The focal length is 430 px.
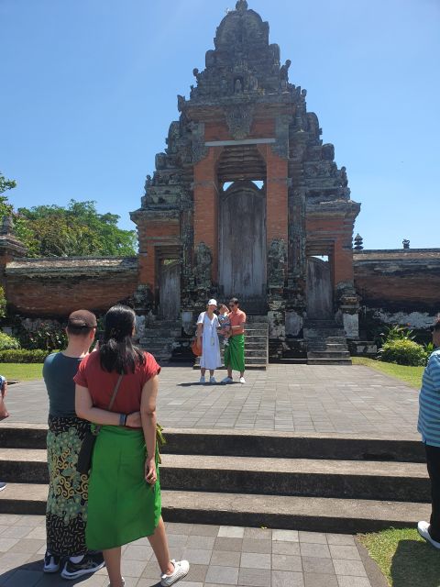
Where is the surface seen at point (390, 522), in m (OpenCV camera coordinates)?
(1.41, 1.90, 3.59)

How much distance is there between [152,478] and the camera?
2.71 meters

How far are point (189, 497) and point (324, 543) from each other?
127 centimetres

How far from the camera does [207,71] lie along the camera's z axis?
649 inches

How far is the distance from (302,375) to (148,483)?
24.9ft

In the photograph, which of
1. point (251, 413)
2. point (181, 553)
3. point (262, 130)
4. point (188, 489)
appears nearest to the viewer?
point (181, 553)

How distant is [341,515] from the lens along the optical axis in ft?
12.0

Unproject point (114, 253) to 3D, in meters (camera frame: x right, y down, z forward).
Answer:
(-9.81, -3.69, 39.97)

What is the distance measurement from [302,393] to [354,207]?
31.9ft

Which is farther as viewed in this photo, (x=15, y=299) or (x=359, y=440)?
(x=15, y=299)

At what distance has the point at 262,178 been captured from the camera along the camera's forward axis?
16281 millimetres

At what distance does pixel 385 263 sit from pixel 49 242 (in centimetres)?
2484

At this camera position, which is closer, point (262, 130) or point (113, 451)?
point (113, 451)

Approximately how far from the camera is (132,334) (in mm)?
2762

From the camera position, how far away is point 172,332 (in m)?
14.6

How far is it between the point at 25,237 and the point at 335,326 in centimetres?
2284

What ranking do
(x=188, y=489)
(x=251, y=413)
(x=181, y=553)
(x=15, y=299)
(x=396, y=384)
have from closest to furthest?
(x=181, y=553) → (x=188, y=489) → (x=251, y=413) → (x=396, y=384) → (x=15, y=299)

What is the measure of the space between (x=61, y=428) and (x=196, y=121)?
13.8m

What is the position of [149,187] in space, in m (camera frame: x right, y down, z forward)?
(-2.73, -4.12, 16.77)

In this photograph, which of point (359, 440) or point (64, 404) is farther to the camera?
point (359, 440)

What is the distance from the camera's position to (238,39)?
16984 millimetres

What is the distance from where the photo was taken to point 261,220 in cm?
1659

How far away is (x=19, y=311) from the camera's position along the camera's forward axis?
693 inches
